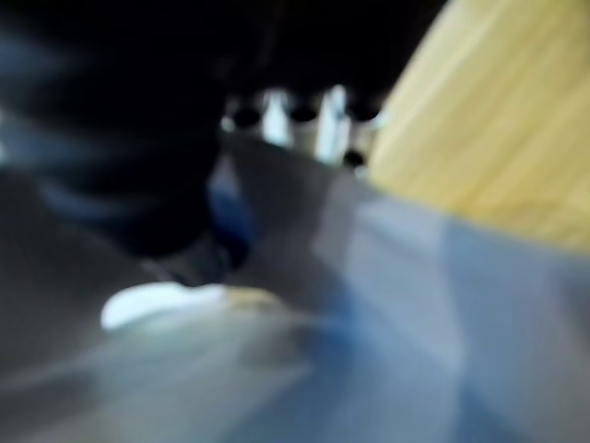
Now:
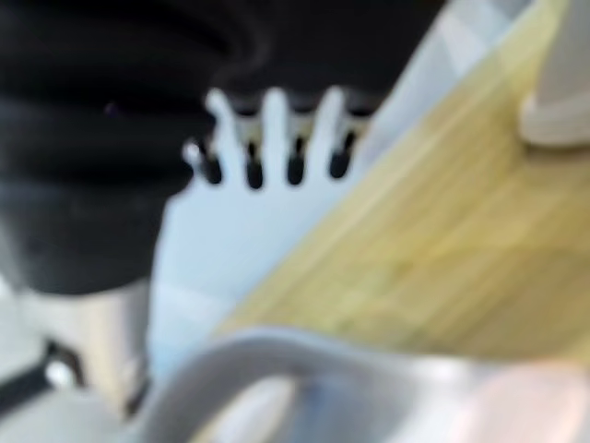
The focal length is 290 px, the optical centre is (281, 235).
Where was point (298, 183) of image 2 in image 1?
moved
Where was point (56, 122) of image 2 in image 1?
on the gripper
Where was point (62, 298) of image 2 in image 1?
moved
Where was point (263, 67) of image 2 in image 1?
on the gripper
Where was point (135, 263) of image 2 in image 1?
on the gripper
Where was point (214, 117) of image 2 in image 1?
on the gripper
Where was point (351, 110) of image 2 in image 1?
on the gripper
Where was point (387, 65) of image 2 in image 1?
on the gripper
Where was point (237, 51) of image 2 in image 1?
on the gripper
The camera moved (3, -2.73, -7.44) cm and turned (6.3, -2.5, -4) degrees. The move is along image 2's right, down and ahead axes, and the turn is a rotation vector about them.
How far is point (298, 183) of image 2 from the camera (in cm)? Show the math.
Match in image 1: it moved, so can't triangulate
Estimated depth ≈ 13.9 cm
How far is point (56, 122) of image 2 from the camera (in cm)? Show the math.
Match in image 1: it moves with the camera, so can't triangulate
Estimated depth ≈ 4.6 cm
